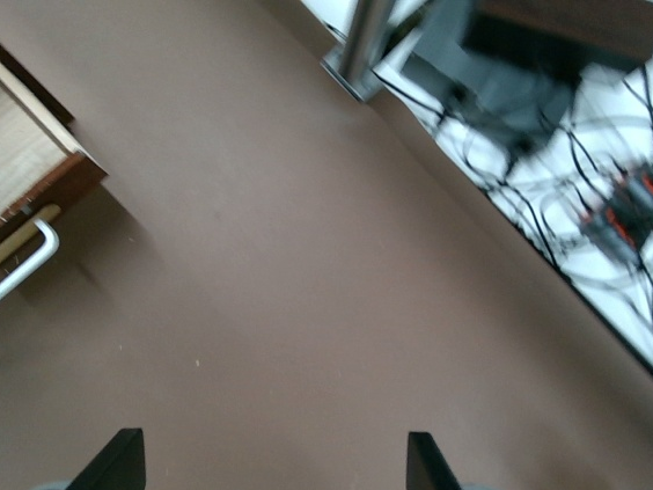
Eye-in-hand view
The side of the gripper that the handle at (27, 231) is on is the left.
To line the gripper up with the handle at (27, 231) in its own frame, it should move 10.8 in to the left and 3.0 in up.
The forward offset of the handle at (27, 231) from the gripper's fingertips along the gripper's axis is 11.9 in.
